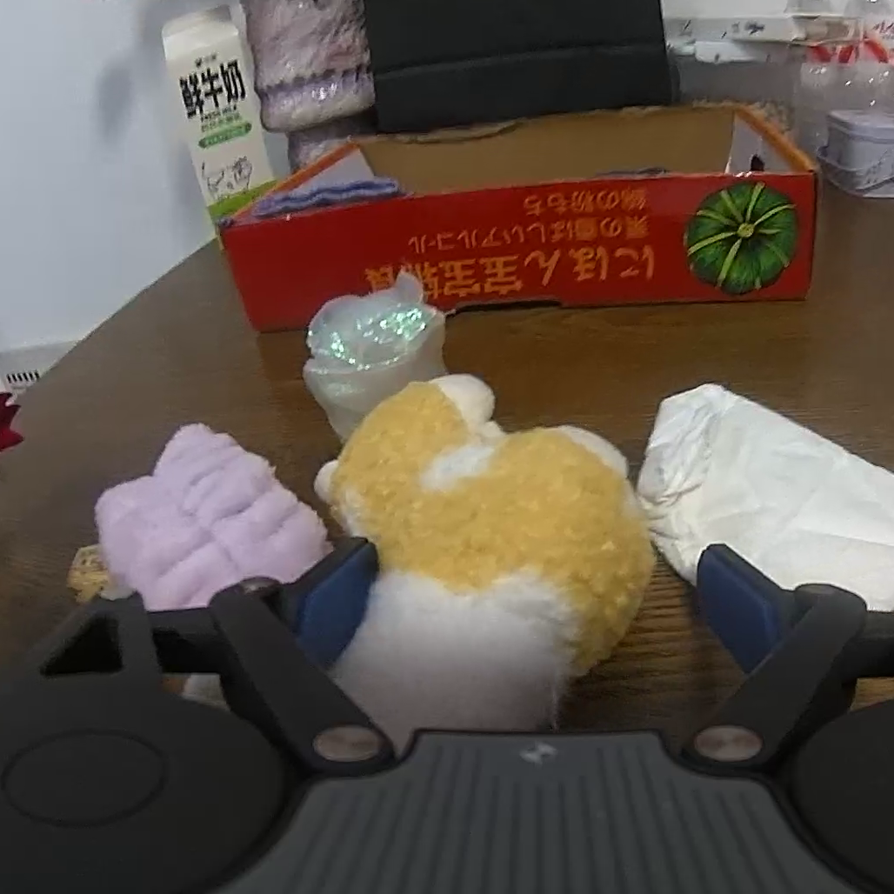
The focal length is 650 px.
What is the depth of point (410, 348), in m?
0.23
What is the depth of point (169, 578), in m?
0.14
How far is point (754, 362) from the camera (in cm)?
28.0
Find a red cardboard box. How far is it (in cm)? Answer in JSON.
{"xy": [523, 262], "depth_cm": 32.8}
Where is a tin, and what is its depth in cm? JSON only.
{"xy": [892, 153], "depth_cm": 44.6}
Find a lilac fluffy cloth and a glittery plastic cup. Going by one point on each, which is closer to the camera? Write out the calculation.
Lilac fluffy cloth: at (201, 531), depth ≈ 15.2 cm
Glittery plastic cup: at (370, 357), depth ≈ 23.0 cm
Comparison: 15.2 < 23.0
Answer: lilac fluffy cloth
